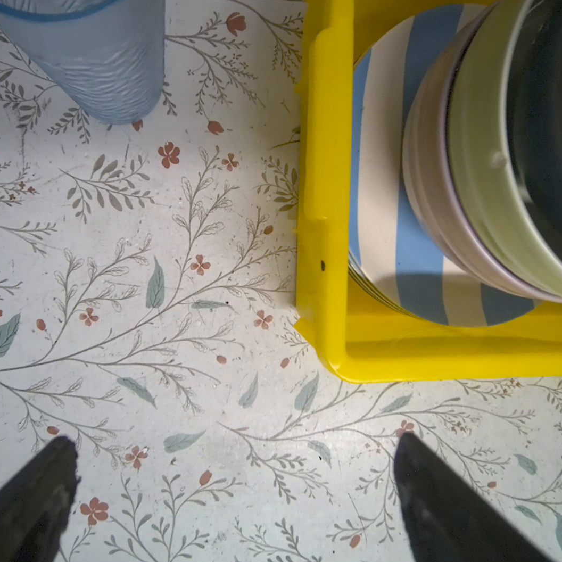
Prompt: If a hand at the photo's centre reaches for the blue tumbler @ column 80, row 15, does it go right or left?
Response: left

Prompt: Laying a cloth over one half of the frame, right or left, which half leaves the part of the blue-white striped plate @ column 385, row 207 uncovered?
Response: left

